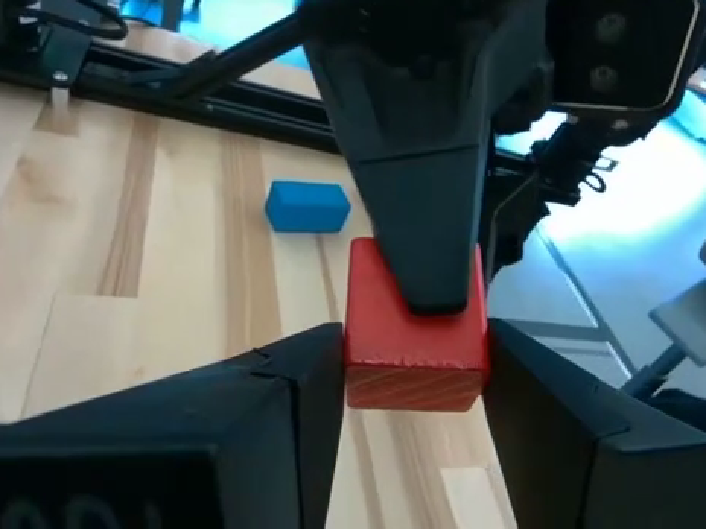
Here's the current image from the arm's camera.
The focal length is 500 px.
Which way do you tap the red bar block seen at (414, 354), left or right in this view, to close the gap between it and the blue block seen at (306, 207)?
Left.
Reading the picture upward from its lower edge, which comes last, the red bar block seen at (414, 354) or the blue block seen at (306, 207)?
The blue block.
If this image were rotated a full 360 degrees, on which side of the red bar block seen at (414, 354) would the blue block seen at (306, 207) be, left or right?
Left.
